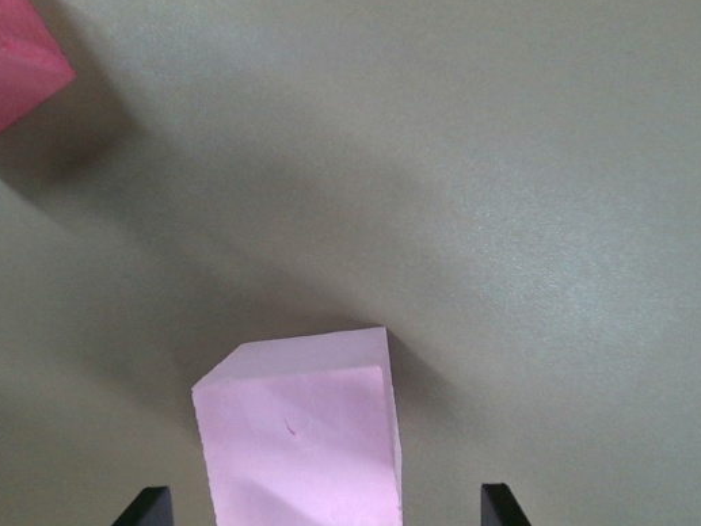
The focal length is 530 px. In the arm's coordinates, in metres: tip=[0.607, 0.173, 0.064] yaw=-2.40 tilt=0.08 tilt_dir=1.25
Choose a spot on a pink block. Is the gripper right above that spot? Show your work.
Pink block: at (297, 423)
Where the gripper would land: (331, 478)
Offset right in the picture ≈ -0.011 m
Offset up in the picture ≈ 0.018 m
Picture right, in the arm's axes = (cos(yaw), sin(yaw)) = (cos(-2.40), sin(-2.40)) = (-0.737, -0.675)
Picture up, in the arm's axes = (-sin(yaw), cos(yaw)) = (0.675, -0.737)
Move = offset right × picture right + offset up × picture up = -0.011 × (-0.737, -0.675) + 0.018 × (0.675, -0.737) = (0.020, -0.006) m
Goal = tip + move = (0.607, 0.173) + (0.020, -0.006) = (0.627, 0.167) m
Distance to move = √(0.020² + (-0.006)²) = 0.021 m
Lined up (within 0.02 m)? 0.021 ≥ 0.02, so no
